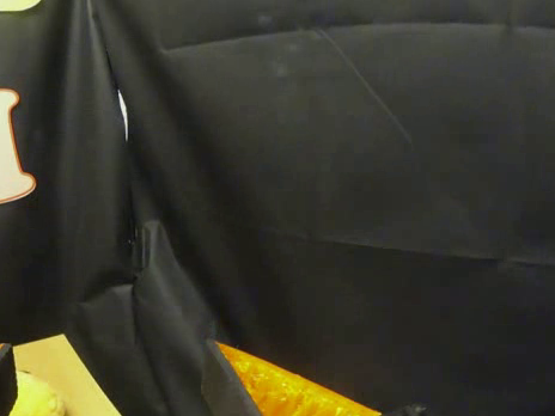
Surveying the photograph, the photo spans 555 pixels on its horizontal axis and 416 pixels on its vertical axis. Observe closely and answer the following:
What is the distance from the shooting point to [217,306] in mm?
867

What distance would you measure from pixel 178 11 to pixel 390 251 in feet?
2.124

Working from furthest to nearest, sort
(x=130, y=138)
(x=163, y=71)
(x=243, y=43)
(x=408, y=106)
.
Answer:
(x=130, y=138) → (x=163, y=71) → (x=243, y=43) → (x=408, y=106)

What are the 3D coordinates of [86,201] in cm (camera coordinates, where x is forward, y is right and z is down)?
(85.5, -46.6, -1.7)

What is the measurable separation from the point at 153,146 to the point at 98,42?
35.8 centimetres

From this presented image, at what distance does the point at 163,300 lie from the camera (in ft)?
3.000

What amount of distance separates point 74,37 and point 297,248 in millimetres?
783

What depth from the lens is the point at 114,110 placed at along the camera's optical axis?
0.847 m

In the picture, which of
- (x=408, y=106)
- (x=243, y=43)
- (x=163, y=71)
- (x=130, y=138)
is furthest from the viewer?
(x=130, y=138)

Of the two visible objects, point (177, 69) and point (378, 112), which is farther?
point (177, 69)

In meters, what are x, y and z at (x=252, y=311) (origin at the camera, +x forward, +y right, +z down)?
(0.792, -0.040, 0.245)

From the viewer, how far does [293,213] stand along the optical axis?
67.6cm

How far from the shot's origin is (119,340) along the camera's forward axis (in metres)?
0.948

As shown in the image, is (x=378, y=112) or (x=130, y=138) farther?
(x=130, y=138)

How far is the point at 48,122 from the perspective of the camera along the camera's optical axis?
30.67 inches

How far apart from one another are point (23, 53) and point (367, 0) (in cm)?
78.1

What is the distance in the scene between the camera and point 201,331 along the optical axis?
2.950ft

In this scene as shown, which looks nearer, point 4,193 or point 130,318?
point 4,193

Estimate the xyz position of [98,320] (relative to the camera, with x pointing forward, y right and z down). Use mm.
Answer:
(923, -463, 363)

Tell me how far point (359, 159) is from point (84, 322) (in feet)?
2.765

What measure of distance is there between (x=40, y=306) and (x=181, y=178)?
0.539 meters

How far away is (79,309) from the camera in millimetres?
903

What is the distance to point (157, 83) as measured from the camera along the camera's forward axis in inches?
30.19
